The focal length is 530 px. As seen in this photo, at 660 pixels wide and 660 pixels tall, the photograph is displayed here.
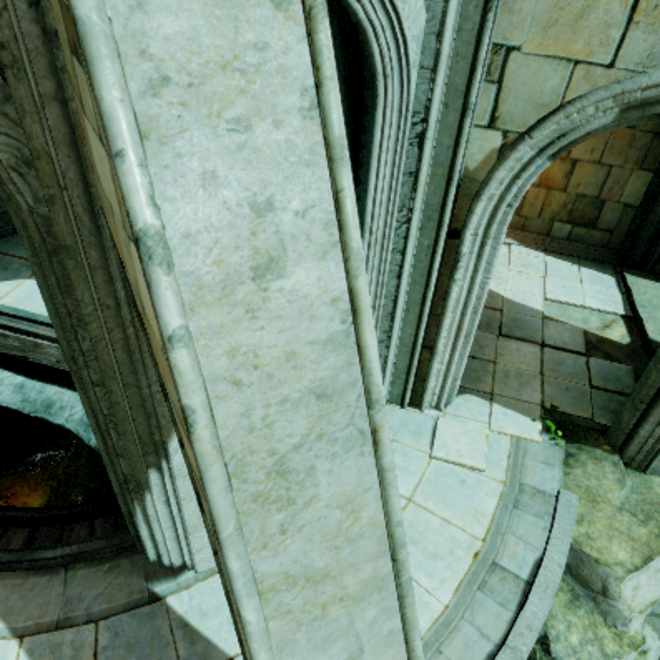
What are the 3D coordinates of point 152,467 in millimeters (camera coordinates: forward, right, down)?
(4956, -1647, 1291)

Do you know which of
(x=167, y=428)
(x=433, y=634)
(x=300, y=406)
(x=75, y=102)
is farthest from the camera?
(x=433, y=634)

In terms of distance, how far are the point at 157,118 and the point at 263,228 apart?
0.47 m

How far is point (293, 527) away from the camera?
2.16 m

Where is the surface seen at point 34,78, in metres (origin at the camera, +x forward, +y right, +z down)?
(2.82, -1.50, -1.27)

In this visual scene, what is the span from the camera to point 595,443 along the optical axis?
7.92 metres

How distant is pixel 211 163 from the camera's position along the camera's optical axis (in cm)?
179

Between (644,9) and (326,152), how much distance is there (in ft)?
14.5

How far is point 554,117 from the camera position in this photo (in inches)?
207

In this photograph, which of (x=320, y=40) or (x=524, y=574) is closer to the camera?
(x=320, y=40)

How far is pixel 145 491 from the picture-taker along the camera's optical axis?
5180 millimetres

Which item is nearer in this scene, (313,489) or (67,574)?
(313,489)

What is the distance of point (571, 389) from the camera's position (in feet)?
28.6

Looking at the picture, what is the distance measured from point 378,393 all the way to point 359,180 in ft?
14.8

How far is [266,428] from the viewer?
204 cm

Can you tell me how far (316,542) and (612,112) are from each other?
5.08 metres

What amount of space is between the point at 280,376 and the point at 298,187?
700 mm

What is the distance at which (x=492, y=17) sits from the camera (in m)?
4.93

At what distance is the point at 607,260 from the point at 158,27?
40.8 ft

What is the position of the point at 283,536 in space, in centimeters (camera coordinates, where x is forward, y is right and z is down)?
(215, -19, 85)

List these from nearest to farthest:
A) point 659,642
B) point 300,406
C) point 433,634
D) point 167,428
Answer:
point 300,406 → point 167,428 → point 433,634 → point 659,642

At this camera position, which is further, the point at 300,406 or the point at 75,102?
the point at 75,102

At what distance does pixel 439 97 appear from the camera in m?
5.43
